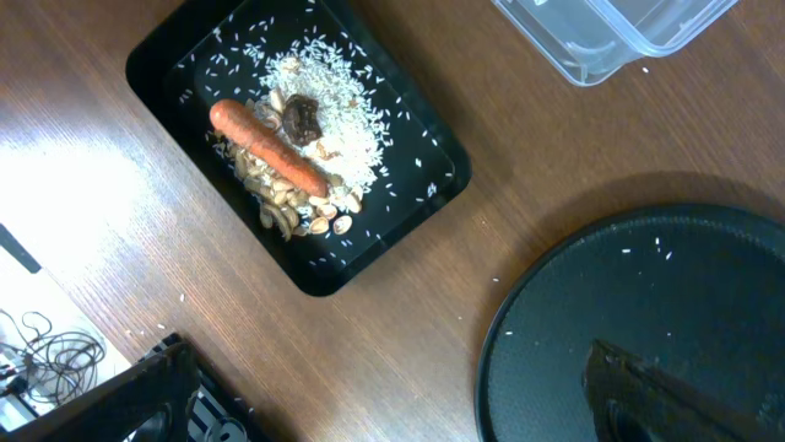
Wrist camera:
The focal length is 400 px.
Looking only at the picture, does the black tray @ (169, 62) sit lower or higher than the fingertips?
In the picture, the black tray @ (169, 62) appears higher than the fingertips.

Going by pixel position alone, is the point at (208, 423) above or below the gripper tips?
In the picture, the point at (208, 423) is below the gripper tips.

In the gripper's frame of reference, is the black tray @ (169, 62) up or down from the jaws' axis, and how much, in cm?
Go 4.4 cm up.

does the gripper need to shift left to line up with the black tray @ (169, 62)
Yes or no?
yes

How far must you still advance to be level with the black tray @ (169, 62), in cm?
32.1 cm more.

